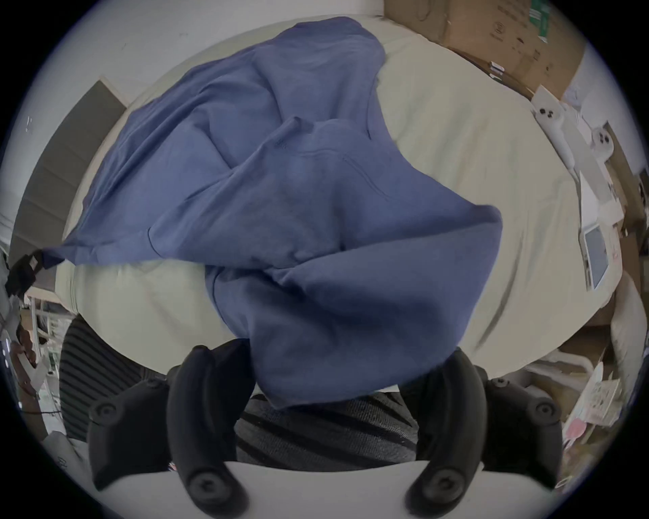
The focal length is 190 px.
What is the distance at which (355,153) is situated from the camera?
11.8cm

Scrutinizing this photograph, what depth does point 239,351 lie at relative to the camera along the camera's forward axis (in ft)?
0.274

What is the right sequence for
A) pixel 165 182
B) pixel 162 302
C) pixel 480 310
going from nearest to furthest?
pixel 480 310 < pixel 162 302 < pixel 165 182

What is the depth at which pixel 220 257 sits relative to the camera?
0.107 meters

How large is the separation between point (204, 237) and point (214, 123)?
0.133 metres

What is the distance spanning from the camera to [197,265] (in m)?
0.115

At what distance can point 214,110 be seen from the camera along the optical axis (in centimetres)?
14.1

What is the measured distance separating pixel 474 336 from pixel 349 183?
0.412ft

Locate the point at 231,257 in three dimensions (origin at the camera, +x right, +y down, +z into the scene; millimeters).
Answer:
(-56, -1, 108)

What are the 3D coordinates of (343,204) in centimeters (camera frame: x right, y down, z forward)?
(1.2, -3.5, 11.7)

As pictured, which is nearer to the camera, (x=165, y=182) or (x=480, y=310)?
(x=480, y=310)

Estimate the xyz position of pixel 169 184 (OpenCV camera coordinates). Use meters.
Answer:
(-0.149, -0.072, 0.135)

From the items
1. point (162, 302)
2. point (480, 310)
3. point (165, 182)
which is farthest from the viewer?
point (165, 182)

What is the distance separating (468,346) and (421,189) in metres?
0.105

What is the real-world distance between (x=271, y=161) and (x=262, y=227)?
0.047 m

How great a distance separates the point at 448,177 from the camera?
0.110 m

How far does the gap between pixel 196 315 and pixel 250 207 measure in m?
0.081

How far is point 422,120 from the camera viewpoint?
12.4 centimetres

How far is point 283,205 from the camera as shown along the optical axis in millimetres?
114

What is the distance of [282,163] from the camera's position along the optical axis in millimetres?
117

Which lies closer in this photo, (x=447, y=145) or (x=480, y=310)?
(x=480, y=310)

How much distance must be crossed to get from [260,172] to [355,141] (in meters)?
0.070
